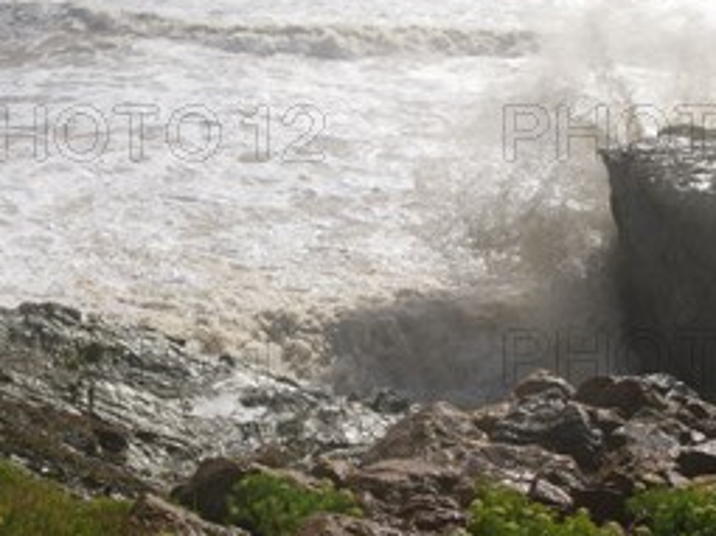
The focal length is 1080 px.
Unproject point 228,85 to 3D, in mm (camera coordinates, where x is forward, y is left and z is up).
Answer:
(43563, 5269, 7451)

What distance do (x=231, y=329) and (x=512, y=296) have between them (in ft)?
23.5

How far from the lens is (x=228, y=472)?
498 inches

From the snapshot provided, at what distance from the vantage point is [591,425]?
50.2 feet

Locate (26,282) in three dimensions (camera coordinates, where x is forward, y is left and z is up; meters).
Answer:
(23.32, 7.33, -0.33)

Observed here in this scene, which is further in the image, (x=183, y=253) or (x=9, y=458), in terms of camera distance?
(x=183, y=253)

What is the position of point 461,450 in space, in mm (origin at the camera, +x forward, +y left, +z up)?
(14348, -1296, -2331)

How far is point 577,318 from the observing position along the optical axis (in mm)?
26416

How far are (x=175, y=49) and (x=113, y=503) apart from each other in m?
41.4

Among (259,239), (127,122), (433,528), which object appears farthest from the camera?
(127,122)

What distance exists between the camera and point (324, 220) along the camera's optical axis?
2917cm

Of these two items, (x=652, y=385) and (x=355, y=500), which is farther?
(x=652, y=385)

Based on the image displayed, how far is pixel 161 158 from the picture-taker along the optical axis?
107 feet

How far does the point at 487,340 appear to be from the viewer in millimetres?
24447

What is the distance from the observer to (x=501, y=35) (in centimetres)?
5830

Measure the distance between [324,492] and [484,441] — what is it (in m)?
3.36

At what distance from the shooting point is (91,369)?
1873 centimetres

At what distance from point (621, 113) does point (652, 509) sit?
29688 millimetres

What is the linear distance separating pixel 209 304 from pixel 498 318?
6578 millimetres

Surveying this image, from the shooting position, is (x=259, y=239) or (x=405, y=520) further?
(x=259, y=239)

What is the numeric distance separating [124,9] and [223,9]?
20.3ft

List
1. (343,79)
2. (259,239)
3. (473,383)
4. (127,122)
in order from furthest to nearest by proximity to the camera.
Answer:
(343,79)
(127,122)
(259,239)
(473,383)

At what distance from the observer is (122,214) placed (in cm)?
2771
